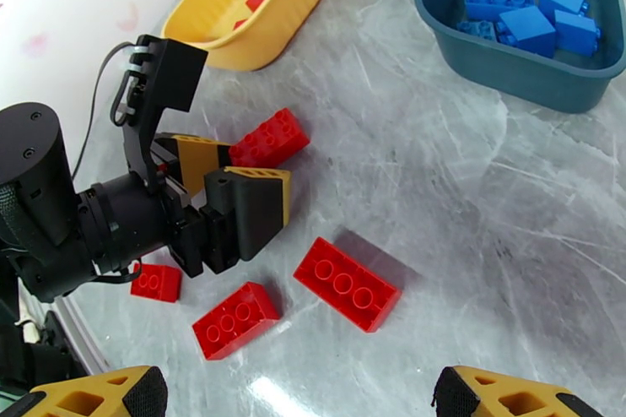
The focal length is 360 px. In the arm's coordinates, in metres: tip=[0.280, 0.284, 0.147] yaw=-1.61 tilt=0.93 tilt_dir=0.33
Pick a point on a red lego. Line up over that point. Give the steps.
Red lego: at (326, 270)
Spot straight below the gripper: (399, 360)
Error right in the picture: about -0.040 m
Error up in the picture: about 0.061 m
Picture right, in the arm's axes = (cos(yaw), sin(yaw)) = (cos(-1.61), sin(-1.61)) = (-0.039, -0.999)
Picture up, in the arm's axes = (-sin(yaw), cos(yaw)) = (0.999, -0.039)
Move = error right * picture right + error up * picture up = -0.040 * (-0.039, -0.999) + 0.061 * (0.999, -0.039) = (0.062, 0.038) m
Target = tip + move = (0.280, 0.284) + (0.062, 0.038) = (0.342, 0.322) m
Distance to move = sqrt(0.062^2 + 0.038^2) = 0.073 m
Lined up to begin with (within 0.02 m)? 0.073 >= 0.02, so no
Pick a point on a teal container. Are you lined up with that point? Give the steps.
Teal container: at (568, 83)
Spot straight below the gripper: (399, 360)
Error right in the picture: about 0.139 m
Error up in the picture: about 0.141 m
Picture right, in the arm's axes = (cos(yaw), sin(yaw)) = (cos(-1.61), sin(-1.61)) = (-0.039, -0.999)
Picture up, in the arm's axes = (-sin(yaw), cos(yaw)) = (0.999, -0.039)
Move = error right * picture right + error up * picture up = 0.139 * (-0.039, -0.999) + 0.141 * (0.999, -0.039) = (0.135, -0.144) m
Target = tip + move = (0.280, 0.284) + (0.135, -0.144) = (0.415, 0.140) m
Distance to move = sqrt(0.135^2 + (-0.144)^2) = 0.197 m
Lined up (within 0.02 m)? 0.197 >= 0.02, so no
